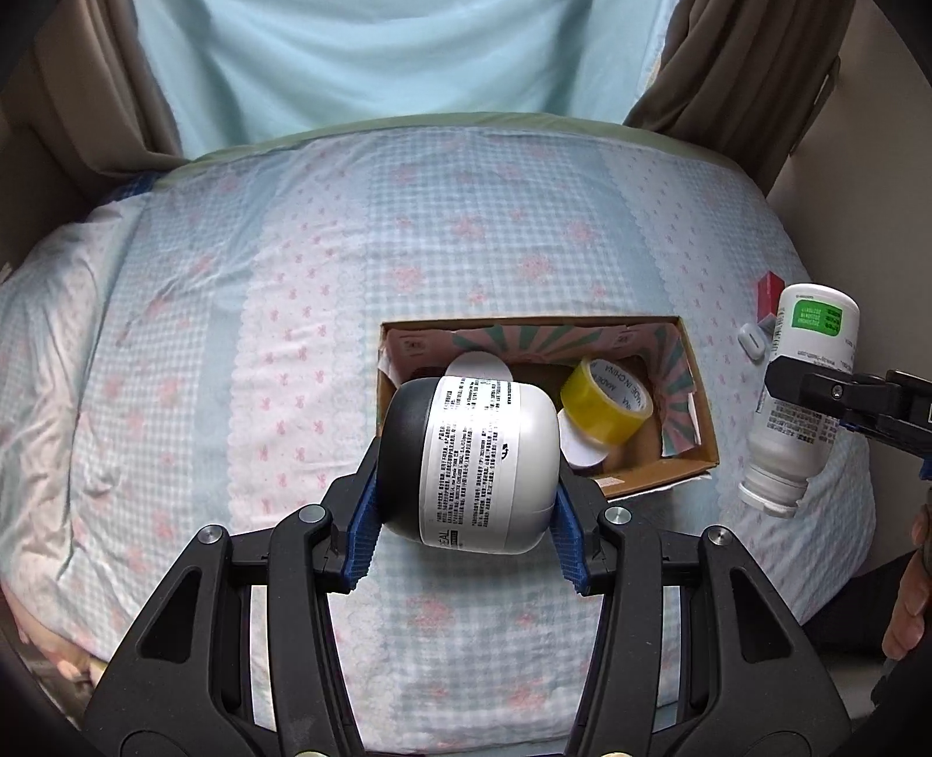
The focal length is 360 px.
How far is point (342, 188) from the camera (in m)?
0.52
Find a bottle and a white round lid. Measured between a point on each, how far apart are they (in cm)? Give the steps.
Bottle: pixel (467, 471), depth ≈ 8.4 cm
White round lid: pixel (470, 364), depth ≈ 35.6 cm
Offset across the image ≈ 2.1 cm
Depth offset = 35.6 - 8.4 = 27.2 cm
Straight-line distance = sqrt(offset across the image^2 + depth offset^2) = sqrt(2.1^2 + 27.2^2) = 27.3 cm
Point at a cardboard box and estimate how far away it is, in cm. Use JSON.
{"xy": [635, 469], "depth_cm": 33.6}
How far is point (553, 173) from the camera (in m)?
0.55
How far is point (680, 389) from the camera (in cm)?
34.4
